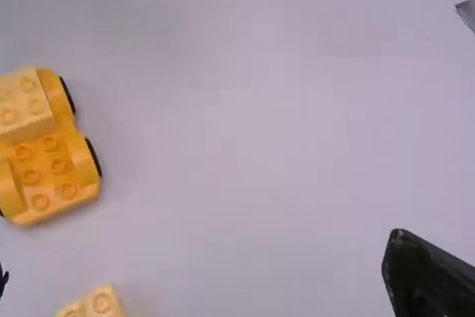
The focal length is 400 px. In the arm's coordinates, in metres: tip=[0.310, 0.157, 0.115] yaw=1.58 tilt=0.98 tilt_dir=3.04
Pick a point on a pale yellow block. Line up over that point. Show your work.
Pale yellow block: at (15, 96)
Spot straight below the gripper: (152, 300)
Error right in the picture ~ -0.086 m
Error up in the picture ~ 0.103 m
Picture right, in the arm's axes = (cos(yaw), sin(yaw)) = (cos(1.58), sin(1.58)) = (-0.009, 1.000)
Picture up, in the arm's axes = (-sin(yaw), cos(yaw)) = (-1.000, -0.009)
Move = error right * picture right + error up * picture up = -0.086 * (-0.009, 1.000) + 0.103 * (-1.000, -0.009) = (-0.102, -0.087) m
New position = tip + move = (0.310, 0.157) + (-0.102, -0.087) = (0.208, 0.070) m
Distance to move = sqrt((-0.102)**2 + (-0.087)**2) = 0.134 m
Lined up already (within 0.02 m)? 0.134 >= 0.02, so no
